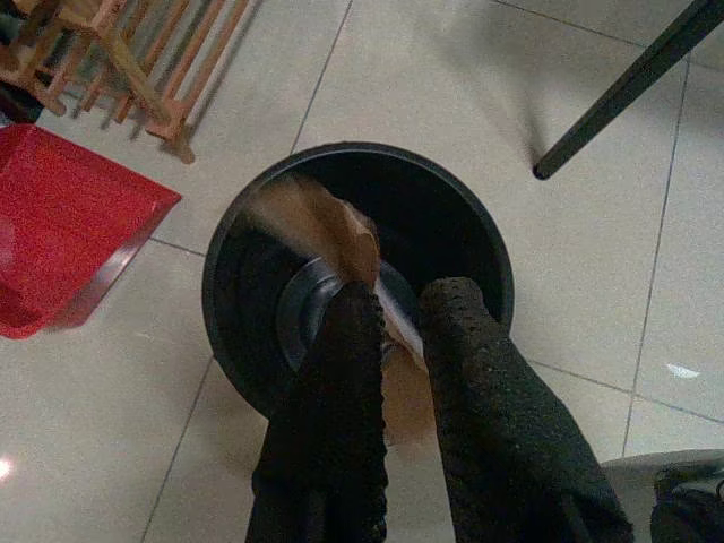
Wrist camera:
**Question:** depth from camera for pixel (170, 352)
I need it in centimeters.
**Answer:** 56.9 centimeters

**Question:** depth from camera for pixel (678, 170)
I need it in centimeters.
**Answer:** 68.1 centimeters

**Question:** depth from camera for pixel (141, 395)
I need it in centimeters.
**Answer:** 55.6 centimeters

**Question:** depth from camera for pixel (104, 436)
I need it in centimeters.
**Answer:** 54.3 centimeters

